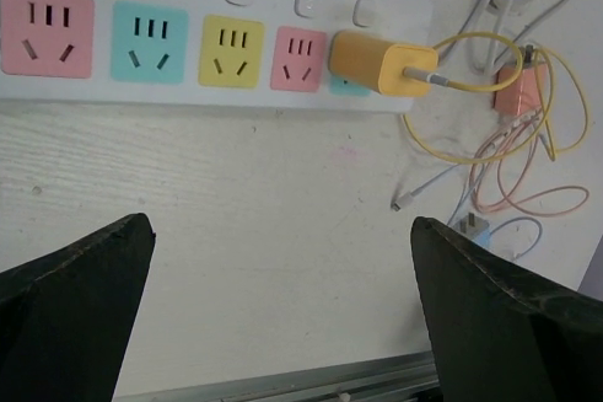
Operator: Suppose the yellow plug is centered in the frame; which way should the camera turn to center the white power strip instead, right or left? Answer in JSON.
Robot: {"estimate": "left"}
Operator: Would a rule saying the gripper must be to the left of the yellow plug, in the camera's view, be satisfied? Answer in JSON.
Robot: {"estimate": "yes"}
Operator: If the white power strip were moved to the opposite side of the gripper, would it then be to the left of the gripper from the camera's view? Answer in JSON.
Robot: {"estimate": "no"}
